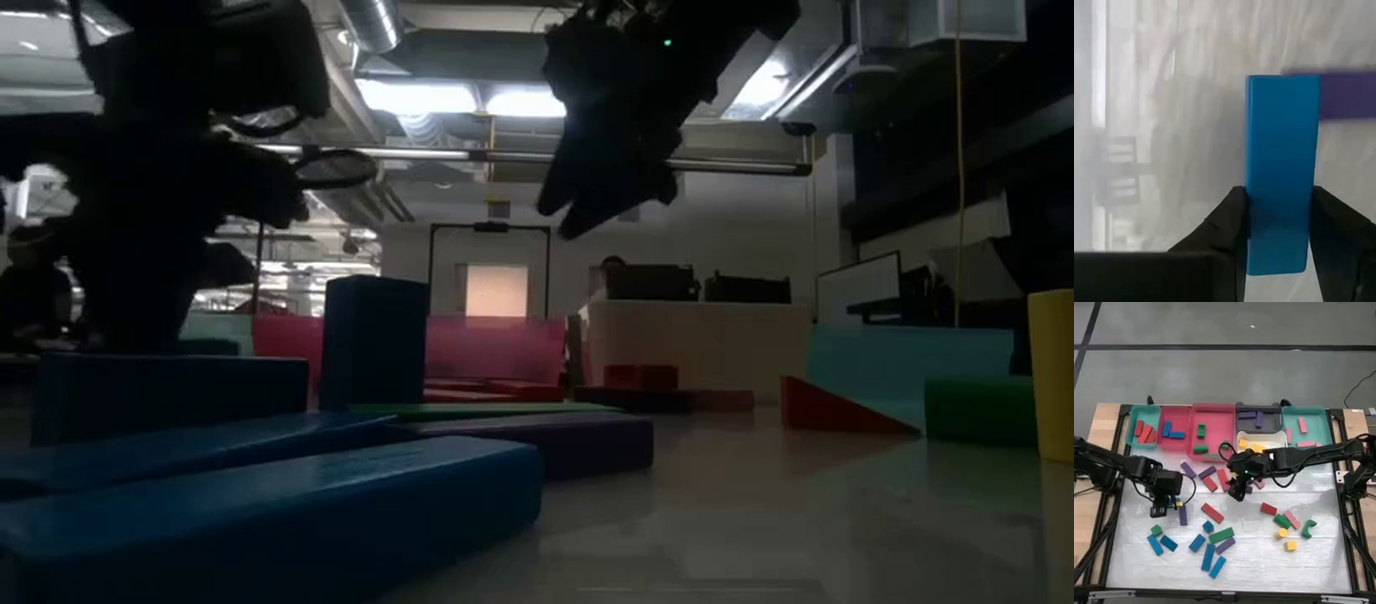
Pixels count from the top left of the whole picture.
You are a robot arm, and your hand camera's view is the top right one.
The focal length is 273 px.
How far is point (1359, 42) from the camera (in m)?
0.142
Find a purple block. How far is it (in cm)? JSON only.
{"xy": [1374, 93], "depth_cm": 13.2}
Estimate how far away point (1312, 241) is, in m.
0.090
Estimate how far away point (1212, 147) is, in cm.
13.6
